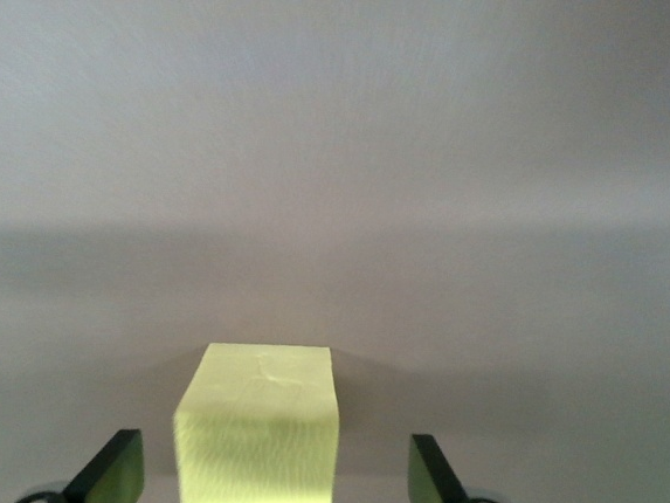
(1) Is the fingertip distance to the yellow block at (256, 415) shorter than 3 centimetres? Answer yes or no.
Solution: Yes
